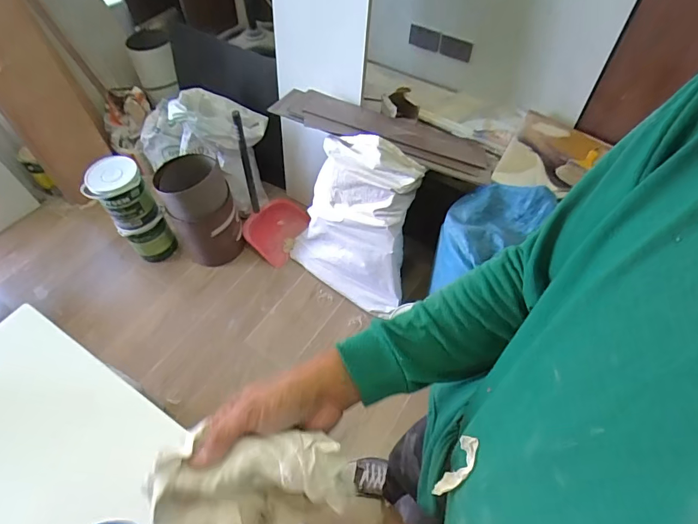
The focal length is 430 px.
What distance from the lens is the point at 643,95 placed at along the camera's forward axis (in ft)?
4.67

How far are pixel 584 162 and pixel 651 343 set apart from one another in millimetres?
1418

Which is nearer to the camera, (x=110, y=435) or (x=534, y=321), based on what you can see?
(x=534, y=321)

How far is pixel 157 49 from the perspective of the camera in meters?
1.91

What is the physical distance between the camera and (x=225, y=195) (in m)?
1.60

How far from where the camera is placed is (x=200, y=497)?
1.264 feet

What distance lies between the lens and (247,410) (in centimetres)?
38.0

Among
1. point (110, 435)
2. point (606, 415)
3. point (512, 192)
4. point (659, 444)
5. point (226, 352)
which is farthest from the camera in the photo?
point (226, 352)

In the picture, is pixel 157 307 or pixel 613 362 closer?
pixel 613 362

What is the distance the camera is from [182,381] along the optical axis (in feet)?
5.01

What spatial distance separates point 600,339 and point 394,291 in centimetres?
128.3

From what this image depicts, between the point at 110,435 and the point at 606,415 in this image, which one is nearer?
the point at 606,415

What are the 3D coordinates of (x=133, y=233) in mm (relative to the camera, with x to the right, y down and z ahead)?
(-822, -109, 1646)

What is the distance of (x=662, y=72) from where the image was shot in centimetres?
135.6

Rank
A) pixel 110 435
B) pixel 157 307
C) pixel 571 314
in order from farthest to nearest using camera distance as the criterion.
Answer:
pixel 157 307 → pixel 110 435 → pixel 571 314

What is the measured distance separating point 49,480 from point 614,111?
1811 millimetres

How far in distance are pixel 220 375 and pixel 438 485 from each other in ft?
4.35

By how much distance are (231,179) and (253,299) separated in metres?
0.49

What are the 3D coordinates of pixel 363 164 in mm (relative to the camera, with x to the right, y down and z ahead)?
(43, -278, 1228)

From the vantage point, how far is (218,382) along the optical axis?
1568 millimetres

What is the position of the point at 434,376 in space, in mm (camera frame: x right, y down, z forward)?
(84, 112, 423)

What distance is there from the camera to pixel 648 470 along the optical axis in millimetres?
211

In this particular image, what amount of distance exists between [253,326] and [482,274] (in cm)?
133.1
